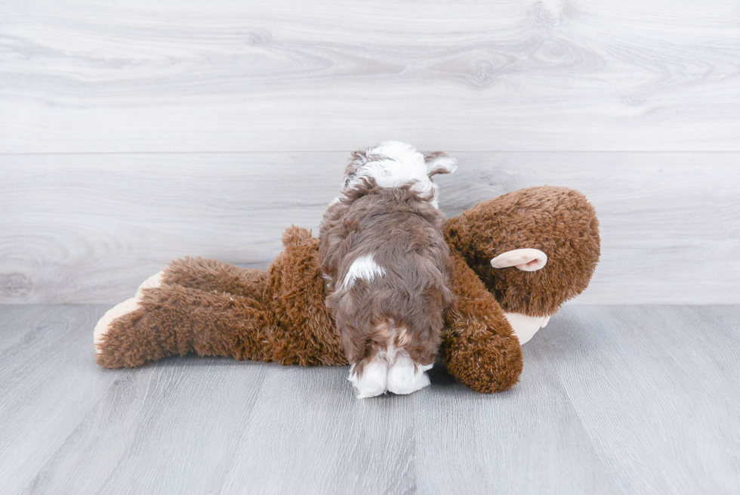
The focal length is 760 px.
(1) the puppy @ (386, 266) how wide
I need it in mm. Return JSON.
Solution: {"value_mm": 122}
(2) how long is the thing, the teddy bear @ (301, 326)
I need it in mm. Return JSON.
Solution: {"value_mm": 531}
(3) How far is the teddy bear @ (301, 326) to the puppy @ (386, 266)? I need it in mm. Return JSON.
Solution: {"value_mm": 132}
